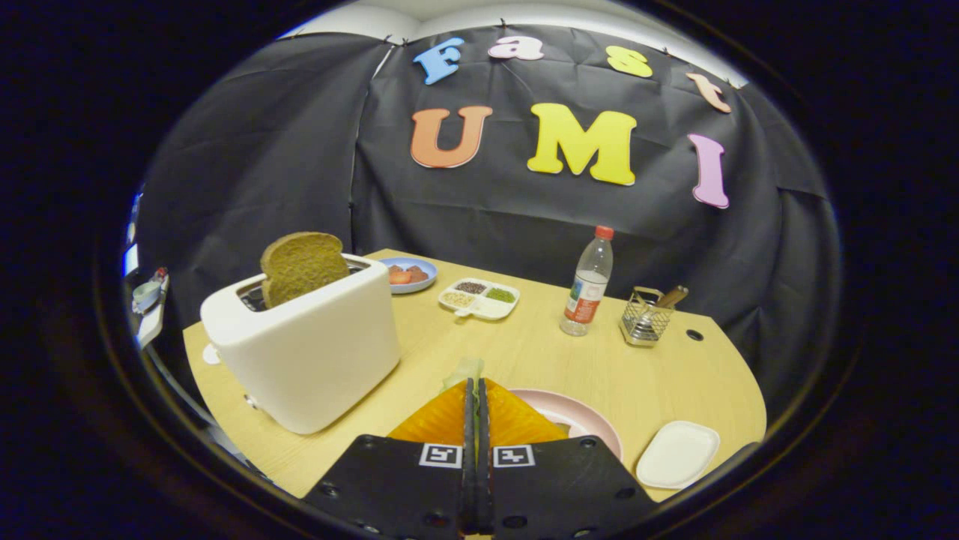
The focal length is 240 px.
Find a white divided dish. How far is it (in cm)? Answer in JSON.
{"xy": [479, 298], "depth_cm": 52.9}
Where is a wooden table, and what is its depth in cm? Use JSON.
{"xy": [539, 360], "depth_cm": 35.8}
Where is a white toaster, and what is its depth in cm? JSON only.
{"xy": [303, 352], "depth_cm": 14.7}
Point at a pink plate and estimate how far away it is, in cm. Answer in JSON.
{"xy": [581, 412], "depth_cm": 22.3}
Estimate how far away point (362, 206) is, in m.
0.89
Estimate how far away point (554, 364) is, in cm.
34.7
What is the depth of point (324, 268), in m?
0.21
